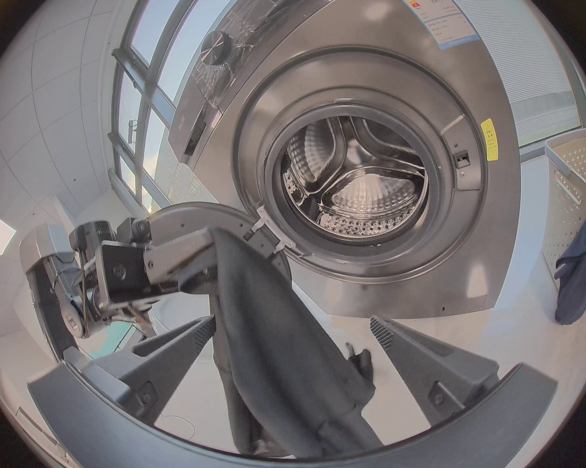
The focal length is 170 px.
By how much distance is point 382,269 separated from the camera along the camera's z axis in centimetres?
35.2

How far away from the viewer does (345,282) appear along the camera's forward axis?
1.445ft

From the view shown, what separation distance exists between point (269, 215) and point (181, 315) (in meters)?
0.348

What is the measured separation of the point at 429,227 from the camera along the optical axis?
237 mm

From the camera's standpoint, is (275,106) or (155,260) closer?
(155,260)

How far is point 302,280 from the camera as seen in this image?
1.741 feet

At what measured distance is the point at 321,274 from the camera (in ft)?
1.490

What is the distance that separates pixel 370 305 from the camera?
18.46 inches

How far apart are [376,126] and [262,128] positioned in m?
0.353

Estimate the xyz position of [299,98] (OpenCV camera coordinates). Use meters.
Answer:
(0.010, -0.193, 0.195)

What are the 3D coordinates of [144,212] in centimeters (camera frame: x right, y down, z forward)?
(-330.6, -48.6, 289.2)

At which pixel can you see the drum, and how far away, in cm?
(359, 181), 53.6 cm

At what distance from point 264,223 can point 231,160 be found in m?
0.169

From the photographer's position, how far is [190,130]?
0.917ft

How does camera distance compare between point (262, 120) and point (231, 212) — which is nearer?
point (262, 120)

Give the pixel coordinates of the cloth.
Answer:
[275,358]

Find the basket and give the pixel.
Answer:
(573, 175)

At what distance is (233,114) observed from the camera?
0.777 ft

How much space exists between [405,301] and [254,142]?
53.0 cm
